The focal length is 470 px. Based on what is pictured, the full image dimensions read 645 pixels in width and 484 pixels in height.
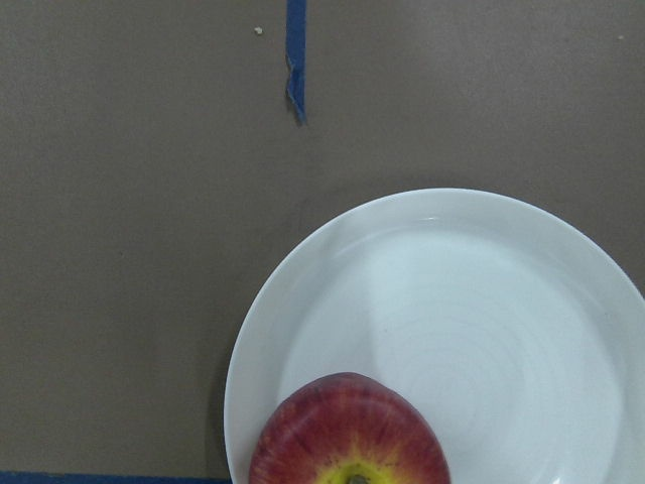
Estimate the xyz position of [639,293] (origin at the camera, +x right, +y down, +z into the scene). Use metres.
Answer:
(0.133, 0.021, 0.195)

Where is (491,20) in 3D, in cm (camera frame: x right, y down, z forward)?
(8.3, -11.0, 23.1)

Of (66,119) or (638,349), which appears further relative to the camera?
(66,119)

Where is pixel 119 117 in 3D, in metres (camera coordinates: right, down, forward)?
(-0.099, -0.062, 0.228)

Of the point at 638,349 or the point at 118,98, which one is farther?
the point at 118,98

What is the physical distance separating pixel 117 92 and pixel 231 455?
17.7 cm

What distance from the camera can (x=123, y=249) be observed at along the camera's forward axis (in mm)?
220

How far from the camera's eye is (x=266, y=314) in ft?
0.648

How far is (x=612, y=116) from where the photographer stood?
224 millimetres

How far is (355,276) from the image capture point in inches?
8.28

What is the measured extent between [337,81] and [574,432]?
0.192m

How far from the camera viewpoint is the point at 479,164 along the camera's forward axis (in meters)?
0.222

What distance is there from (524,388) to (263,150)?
0.526 ft

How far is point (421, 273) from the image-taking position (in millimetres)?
211

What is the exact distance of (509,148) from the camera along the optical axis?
22.3cm

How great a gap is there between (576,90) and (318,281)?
0.511 feet

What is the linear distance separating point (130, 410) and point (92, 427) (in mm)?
19

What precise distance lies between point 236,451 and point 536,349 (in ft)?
0.445

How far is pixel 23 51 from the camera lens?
0.233 metres

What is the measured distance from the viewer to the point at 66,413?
0.211 meters

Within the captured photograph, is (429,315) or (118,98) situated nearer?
(429,315)
